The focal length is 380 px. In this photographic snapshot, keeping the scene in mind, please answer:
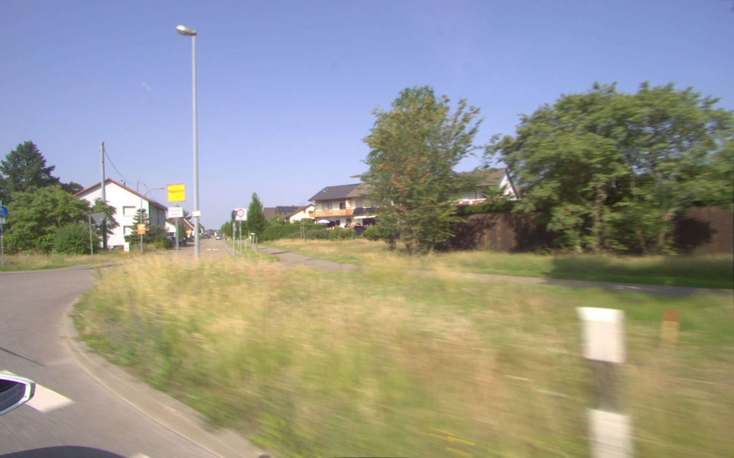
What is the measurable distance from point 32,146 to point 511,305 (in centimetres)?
9021

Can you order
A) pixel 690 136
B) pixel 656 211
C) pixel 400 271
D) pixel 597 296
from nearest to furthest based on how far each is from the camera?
pixel 597 296 < pixel 400 271 < pixel 690 136 < pixel 656 211

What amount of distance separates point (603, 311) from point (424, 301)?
9.50ft

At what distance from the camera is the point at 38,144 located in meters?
69.1

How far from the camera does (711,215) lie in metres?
16.3

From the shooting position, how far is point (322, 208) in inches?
2601

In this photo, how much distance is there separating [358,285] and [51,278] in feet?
39.4

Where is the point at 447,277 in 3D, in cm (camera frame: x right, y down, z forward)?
(185, 92, 867)

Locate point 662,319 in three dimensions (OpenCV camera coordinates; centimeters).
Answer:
(432, 117, 550)

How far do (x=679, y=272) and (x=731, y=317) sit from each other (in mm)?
6250

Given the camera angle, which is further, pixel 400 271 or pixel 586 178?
pixel 586 178

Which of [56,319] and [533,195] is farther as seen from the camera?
[533,195]

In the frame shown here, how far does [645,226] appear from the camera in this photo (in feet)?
47.6

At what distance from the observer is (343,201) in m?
63.4

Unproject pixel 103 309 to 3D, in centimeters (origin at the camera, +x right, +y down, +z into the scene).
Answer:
(-372, 100, 528)

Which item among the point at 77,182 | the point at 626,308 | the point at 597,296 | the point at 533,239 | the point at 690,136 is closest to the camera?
the point at 626,308

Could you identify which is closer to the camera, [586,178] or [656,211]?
[656,211]

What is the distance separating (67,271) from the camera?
16219 millimetres

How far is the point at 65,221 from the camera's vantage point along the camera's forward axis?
95.5 feet

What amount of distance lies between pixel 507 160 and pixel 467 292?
1361 centimetres

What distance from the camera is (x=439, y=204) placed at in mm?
17168

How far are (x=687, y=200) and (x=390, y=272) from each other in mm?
12052

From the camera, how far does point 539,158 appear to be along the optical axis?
14653mm
